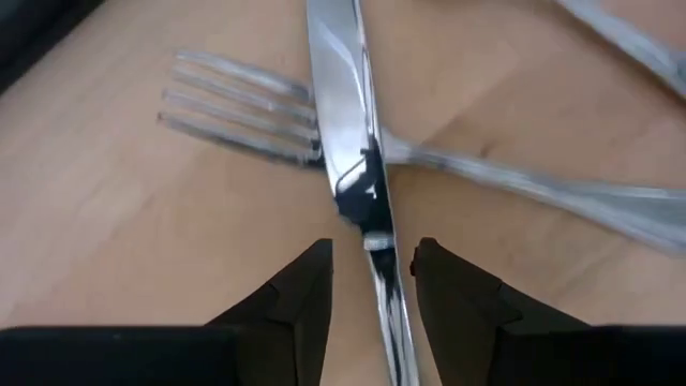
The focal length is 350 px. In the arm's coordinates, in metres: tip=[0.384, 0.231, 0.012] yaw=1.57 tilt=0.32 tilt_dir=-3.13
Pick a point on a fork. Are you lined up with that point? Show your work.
Fork: pixel (241, 113)
Where the gripper would land: (376, 252)
Offset right in the image ≈ -0.045 m
Offset up in the image ≈ 0.048 m
Image right, in the arm's axes = (cos(yaw), sin(yaw)) = (cos(1.57), sin(1.57)) = (0.001, 1.000)
Image up, in the arm's axes = (-sin(yaw), cos(yaw)) = (-1.000, 0.001)
Move = offset right * image right + offset up * image up = -0.045 * (0.001, 1.000) + 0.048 * (-1.000, 0.001) = (-0.048, -0.045) m
Goal = tip + move = (0.384, 0.231) + (-0.048, -0.045) = (0.336, 0.186) m
Length of the move = sqrt((-0.048)^2 + (-0.045)^2) = 0.066 m
Lined up (within 0.02 m)? 0.066 >= 0.02, so no
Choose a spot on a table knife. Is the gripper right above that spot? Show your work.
Table knife: pixel (359, 161)
Where the gripper would land: (376, 252)
Offset right in the image ≈ -0.005 m
Offset up in the image ≈ 0.031 m
Image right, in the arm's axes = (cos(yaw), sin(yaw)) = (cos(1.57), sin(1.57)) = (0.001, 1.000)
Image up, in the arm's axes = (-sin(yaw), cos(yaw)) = (-1.000, 0.001)
Move = offset right * image right + offset up * image up = -0.005 * (0.001, 1.000) + 0.031 * (-1.000, 0.001) = (-0.031, -0.005) m
Goal = tip + move = (0.384, 0.231) + (-0.031, -0.005) = (0.353, 0.226) m
Length of the move = sqrt((-0.031)^2 + (-0.005)^2) = 0.031 m
Lined up (within 0.02 m)? 0.031 >= 0.02, so no
